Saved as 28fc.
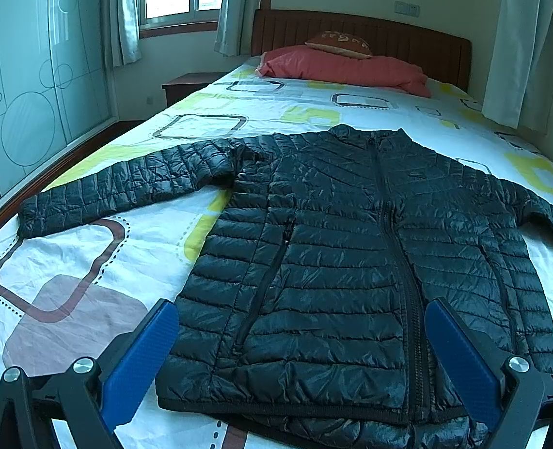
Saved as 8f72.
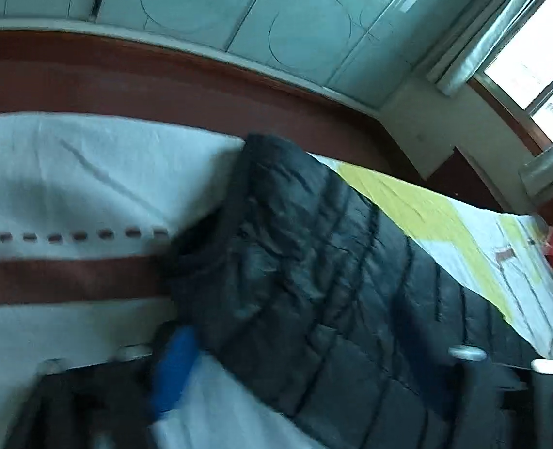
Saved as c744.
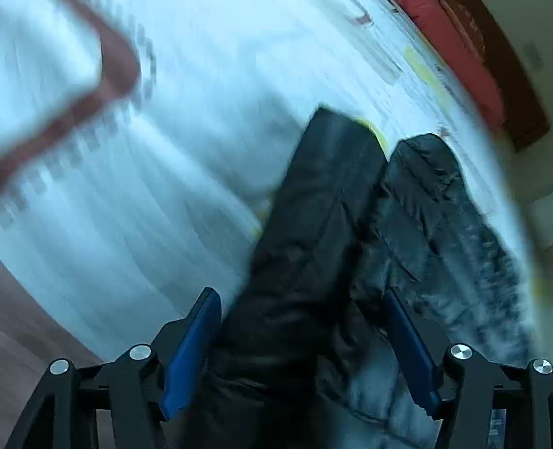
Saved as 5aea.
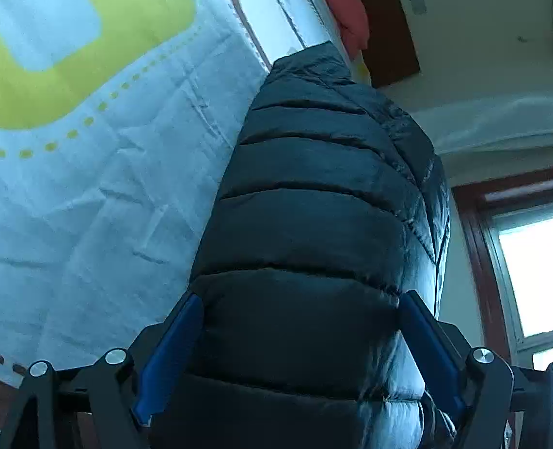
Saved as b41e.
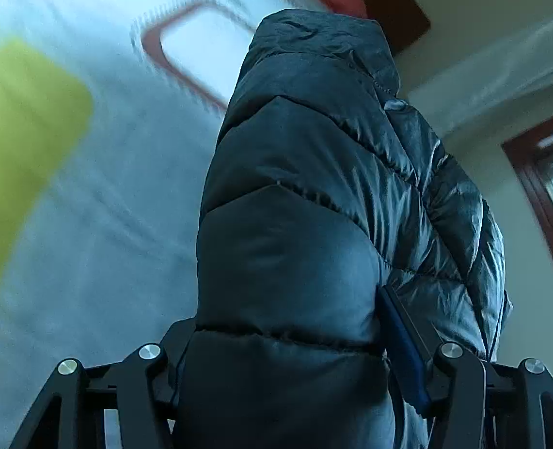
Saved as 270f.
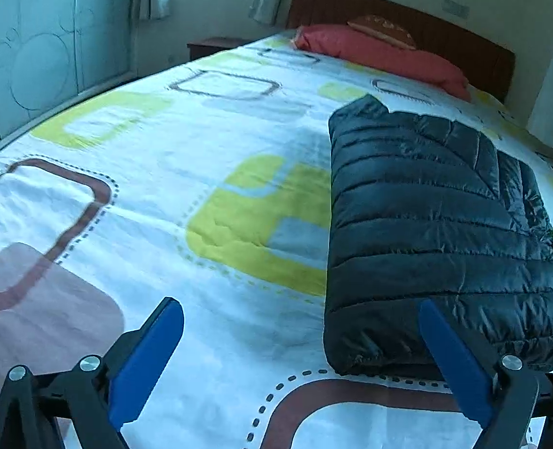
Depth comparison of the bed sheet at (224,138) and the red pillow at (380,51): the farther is the red pillow.
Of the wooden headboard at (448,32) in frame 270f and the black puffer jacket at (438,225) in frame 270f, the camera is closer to the black puffer jacket.
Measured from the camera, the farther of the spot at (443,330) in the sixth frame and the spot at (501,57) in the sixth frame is the spot at (501,57) in the sixth frame.
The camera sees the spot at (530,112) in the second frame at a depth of 52.2 in.
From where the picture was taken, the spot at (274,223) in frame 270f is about 12.5 in away.
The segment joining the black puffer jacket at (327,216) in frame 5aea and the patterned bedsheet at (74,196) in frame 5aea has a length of 4.4 in.
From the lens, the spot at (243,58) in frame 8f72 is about 59.7 in away.
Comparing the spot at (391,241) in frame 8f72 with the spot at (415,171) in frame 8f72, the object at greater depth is the spot at (415,171) in frame 8f72.
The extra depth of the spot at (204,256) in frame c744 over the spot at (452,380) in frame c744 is 2.6 in.
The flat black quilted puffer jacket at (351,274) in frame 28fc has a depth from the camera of 11.8 in.
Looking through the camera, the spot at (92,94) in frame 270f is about 73.0 in away.
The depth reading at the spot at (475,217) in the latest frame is 8.9 in.
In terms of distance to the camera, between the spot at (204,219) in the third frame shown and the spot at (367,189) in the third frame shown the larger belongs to the spot at (367,189) in the third frame shown.
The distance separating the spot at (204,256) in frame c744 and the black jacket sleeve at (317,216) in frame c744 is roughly 2.2 in.
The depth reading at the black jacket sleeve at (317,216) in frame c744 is 5.6 in.
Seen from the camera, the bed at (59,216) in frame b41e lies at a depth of 5.2 in.
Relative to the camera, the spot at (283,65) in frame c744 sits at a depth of 8.3 in.
